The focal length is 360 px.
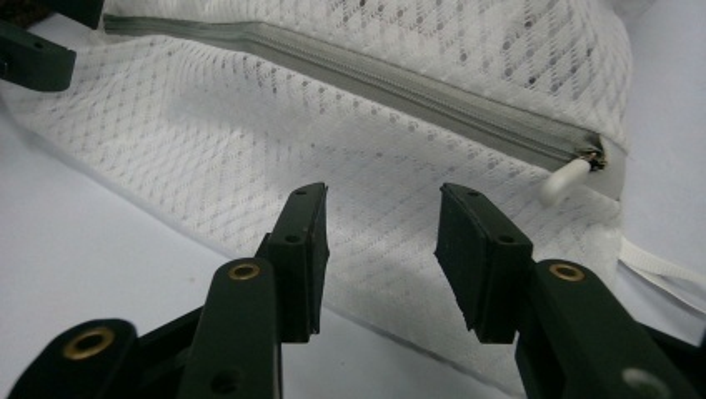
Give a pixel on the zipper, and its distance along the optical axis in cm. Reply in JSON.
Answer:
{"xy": [400, 88], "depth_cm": 13.8}

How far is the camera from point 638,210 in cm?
13.2

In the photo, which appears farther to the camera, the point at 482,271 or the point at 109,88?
the point at 109,88

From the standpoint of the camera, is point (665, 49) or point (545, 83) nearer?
point (545, 83)

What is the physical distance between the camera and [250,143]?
0.520 ft

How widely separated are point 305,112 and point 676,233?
0.469 ft

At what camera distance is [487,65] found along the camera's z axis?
5.05 inches

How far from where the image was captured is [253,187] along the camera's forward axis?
0.15m

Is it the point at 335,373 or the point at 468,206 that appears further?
the point at 335,373

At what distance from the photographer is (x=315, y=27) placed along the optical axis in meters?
0.14

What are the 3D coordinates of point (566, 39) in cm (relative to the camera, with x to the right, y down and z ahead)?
(7.3, -5.5, 12.3)

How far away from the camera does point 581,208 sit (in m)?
0.12

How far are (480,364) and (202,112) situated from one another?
0.499 ft

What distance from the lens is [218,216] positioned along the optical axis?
0.478 feet

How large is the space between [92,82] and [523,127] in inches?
8.16

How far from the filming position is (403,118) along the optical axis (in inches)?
5.38

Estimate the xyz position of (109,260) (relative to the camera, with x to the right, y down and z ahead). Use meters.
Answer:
(-0.095, 0.024, 0.141)

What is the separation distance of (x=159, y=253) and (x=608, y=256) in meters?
0.16
